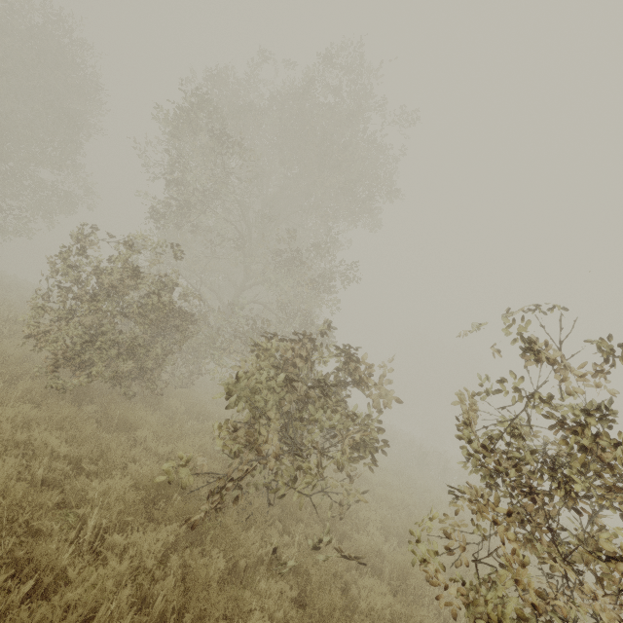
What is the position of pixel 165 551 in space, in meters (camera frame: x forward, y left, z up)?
(4.02, 1.88, -3.09)

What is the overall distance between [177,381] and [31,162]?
599 inches

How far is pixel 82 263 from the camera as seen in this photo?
716 cm

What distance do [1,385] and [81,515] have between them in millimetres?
4132

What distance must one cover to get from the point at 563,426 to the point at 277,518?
17.9 feet

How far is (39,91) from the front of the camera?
17312 millimetres

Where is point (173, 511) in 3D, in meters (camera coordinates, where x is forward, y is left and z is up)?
(4.04, 1.79, -2.59)

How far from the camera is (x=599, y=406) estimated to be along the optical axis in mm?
2102

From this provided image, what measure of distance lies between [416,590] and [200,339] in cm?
1061

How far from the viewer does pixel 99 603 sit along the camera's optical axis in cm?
287

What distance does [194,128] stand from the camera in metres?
12.1

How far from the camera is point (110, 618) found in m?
2.71

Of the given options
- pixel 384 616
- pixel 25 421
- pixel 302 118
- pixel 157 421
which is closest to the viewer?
pixel 384 616

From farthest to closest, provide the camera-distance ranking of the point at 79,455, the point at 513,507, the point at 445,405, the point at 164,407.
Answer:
the point at 445,405 → the point at 164,407 → the point at 79,455 → the point at 513,507

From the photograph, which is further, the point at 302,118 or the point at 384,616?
the point at 302,118

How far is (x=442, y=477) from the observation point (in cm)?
1781

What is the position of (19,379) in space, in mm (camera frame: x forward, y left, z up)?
(6867, 6427, -1491)

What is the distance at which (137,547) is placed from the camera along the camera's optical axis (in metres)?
3.57

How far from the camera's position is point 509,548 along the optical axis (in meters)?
9.90

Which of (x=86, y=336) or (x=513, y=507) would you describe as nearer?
(x=513, y=507)

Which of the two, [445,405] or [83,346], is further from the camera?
[445,405]

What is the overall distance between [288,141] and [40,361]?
46.0 feet
